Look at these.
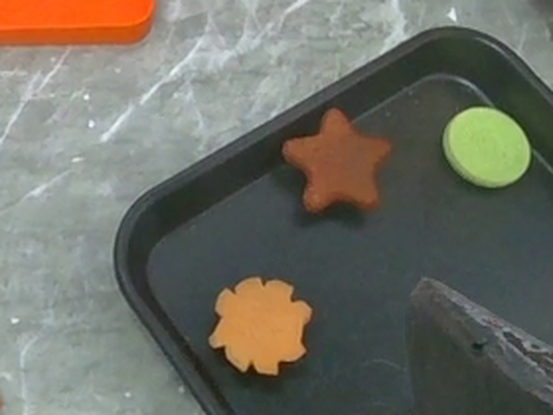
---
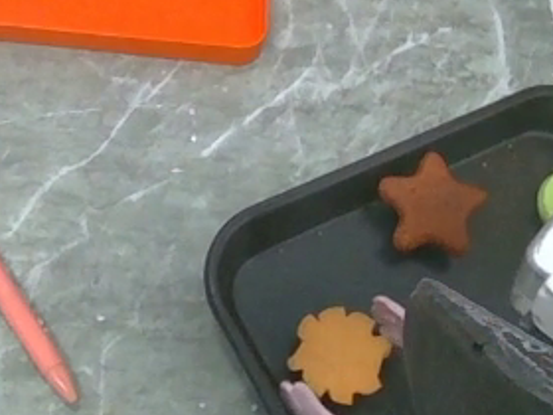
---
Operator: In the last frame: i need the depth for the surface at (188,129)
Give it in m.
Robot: 0.431
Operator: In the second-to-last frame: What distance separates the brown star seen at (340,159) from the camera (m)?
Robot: 0.411
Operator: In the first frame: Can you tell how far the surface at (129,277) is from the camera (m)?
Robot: 0.362
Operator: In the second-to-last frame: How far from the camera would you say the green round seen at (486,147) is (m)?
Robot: 0.443
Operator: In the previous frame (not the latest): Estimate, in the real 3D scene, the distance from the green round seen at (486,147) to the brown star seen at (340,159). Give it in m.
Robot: 0.082
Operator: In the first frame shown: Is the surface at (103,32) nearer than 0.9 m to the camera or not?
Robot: Yep
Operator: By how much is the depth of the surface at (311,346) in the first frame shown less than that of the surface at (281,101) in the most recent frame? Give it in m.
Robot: 0.061
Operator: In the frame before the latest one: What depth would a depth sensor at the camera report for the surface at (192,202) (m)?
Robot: 0.396
